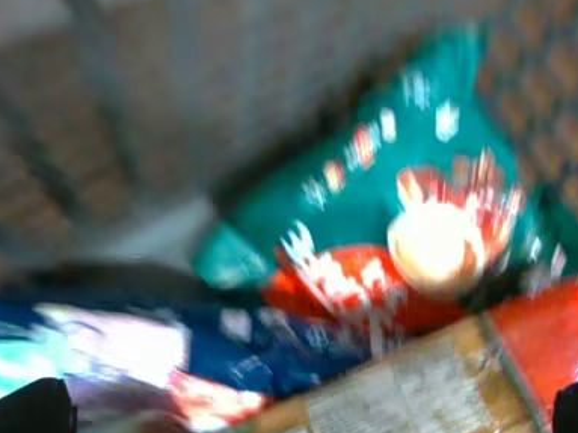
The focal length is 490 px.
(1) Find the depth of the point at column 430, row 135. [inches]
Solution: 10.1in
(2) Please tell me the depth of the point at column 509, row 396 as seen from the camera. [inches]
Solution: 8.1in
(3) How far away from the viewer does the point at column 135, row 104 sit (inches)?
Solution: 8.6in
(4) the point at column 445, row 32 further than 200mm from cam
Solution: yes
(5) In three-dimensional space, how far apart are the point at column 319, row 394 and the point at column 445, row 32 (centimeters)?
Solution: 21.3cm
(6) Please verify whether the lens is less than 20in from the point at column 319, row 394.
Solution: yes
